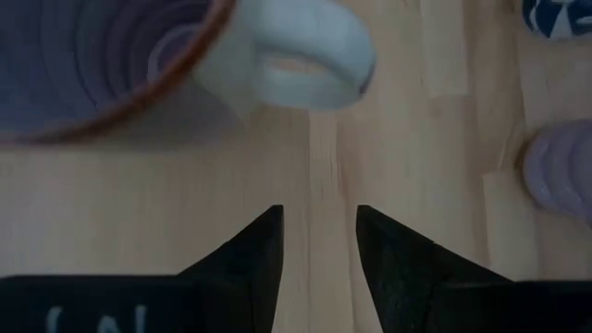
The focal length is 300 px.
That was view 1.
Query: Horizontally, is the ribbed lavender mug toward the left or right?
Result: Right.
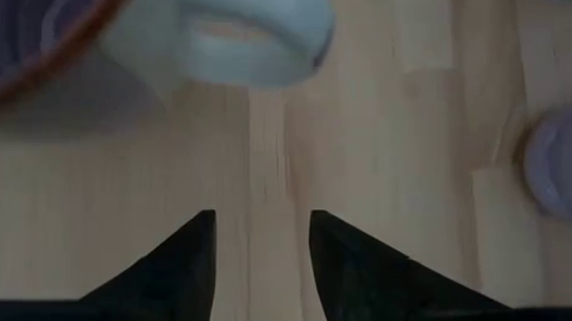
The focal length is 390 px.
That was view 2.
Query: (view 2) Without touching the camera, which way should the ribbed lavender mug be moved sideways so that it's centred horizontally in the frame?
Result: Left.
